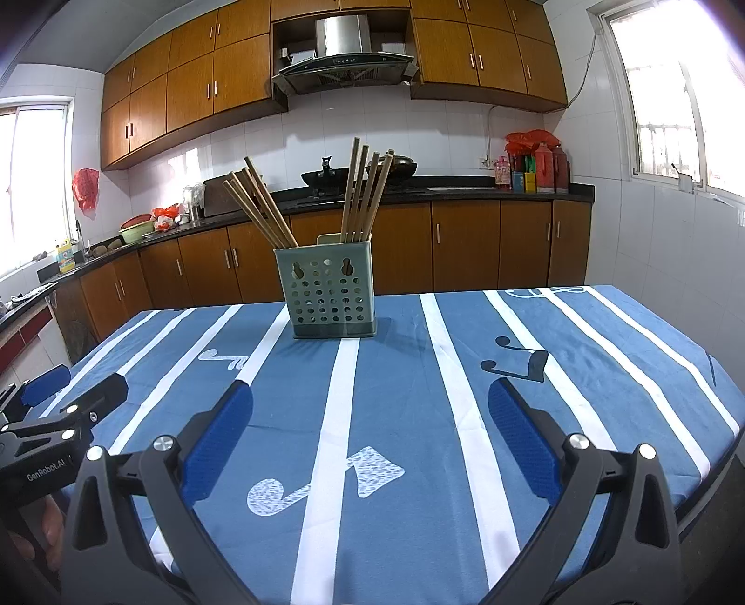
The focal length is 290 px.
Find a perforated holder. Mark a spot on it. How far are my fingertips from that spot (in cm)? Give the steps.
Where the fingertips would meet: pixel (373, 382), depth ≈ 12.9 cm
Perforated holder: pixel (327, 278), depth ≈ 38.9 cm
Ahead = object depth − fingertip depth = 38.9 − 12.9 = 26.0 cm
Right of the fingertips ≈ -6.2 cm
Down from the fingertips ≈ -7.1 cm
Distance = √(ahead² + right² + down²) = √(26.0² + (-6.2)² + (-7.1)²) = 27.7 cm
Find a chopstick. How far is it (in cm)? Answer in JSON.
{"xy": [384, 171], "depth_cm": 29.5}
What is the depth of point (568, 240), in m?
1.518
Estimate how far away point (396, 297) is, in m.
0.547
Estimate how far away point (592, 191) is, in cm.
137.8
